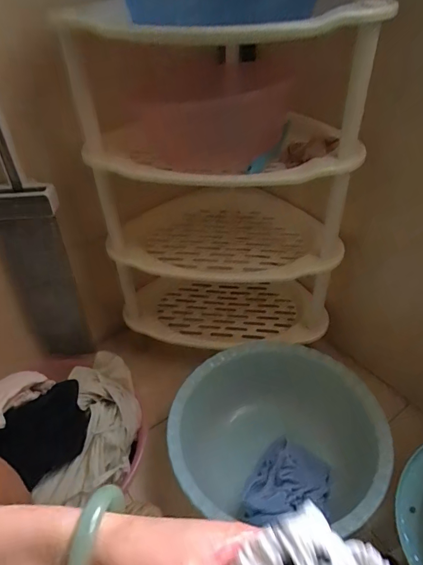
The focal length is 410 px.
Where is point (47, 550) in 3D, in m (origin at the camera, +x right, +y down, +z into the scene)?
(-0.092, 0.151, 0.228)

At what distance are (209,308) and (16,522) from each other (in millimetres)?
778

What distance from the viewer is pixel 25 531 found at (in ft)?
0.775

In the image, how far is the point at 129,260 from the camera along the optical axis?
2.686ft

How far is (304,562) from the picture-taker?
19.5 centimetres

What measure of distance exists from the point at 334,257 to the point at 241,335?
284 millimetres

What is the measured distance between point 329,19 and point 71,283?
0.657 metres

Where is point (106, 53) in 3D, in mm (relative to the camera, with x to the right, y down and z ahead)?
(-165, -357, 662)

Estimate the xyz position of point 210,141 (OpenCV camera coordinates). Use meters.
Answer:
(-0.002, -0.241, 0.717)

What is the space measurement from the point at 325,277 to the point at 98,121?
636mm

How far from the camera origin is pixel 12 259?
0.805 meters

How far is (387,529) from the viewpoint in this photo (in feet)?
2.214

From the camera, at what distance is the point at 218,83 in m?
0.886

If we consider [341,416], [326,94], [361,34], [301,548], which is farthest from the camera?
[341,416]

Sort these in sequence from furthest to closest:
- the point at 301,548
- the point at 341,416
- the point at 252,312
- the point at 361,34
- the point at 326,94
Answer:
the point at 252,312 → the point at 341,416 → the point at 326,94 → the point at 361,34 → the point at 301,548

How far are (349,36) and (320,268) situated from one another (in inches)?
14.36

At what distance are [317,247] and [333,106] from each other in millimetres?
244

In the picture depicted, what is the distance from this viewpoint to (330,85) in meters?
0.669

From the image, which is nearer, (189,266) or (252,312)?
(189,266)

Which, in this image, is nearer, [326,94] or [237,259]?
[326,94]

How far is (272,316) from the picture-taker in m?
0.970

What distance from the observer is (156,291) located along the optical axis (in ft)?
3.355

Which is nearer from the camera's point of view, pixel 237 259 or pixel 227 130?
pixel 227 130
